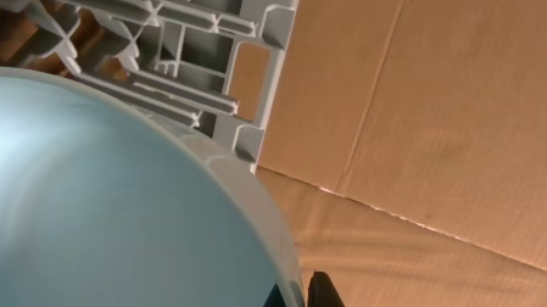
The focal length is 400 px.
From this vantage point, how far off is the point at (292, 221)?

0.456 m

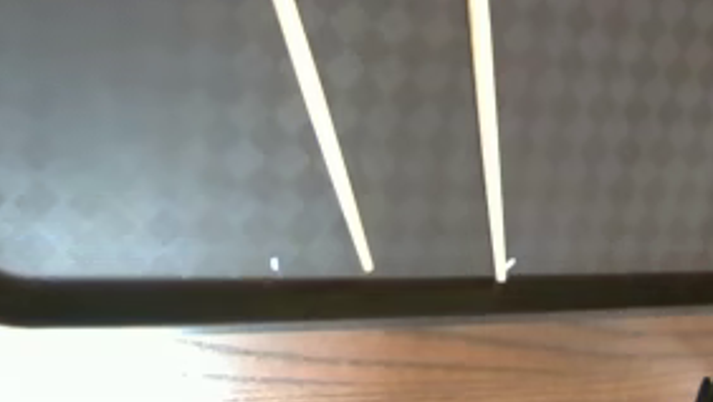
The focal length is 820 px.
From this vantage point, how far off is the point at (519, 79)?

0.330 m

